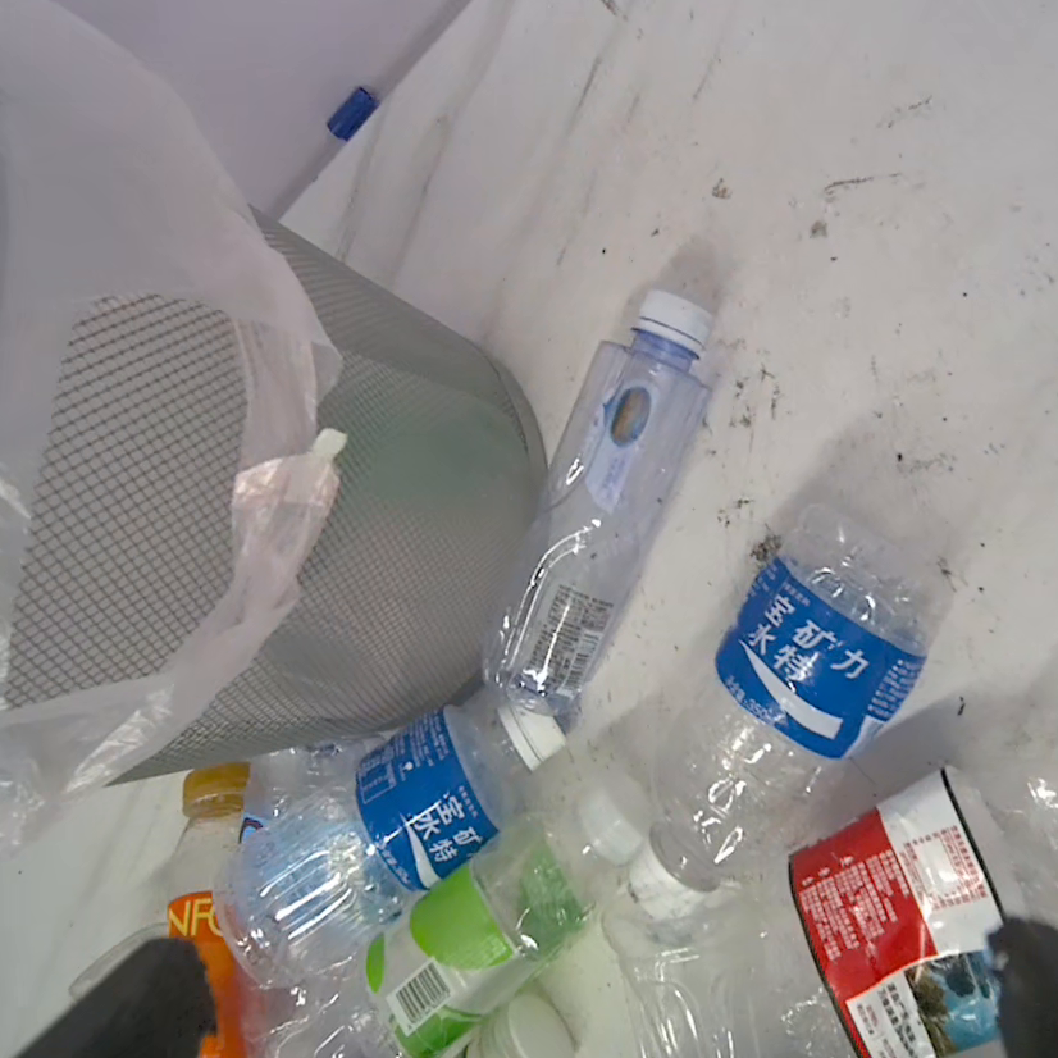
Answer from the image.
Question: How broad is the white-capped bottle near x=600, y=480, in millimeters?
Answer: 53

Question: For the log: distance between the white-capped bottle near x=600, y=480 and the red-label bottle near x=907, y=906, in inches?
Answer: 7.5

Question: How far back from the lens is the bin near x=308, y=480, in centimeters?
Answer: 27.7

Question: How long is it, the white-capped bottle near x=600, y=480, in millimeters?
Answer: 185

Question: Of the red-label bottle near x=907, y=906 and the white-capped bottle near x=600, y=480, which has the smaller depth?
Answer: red-label bottle

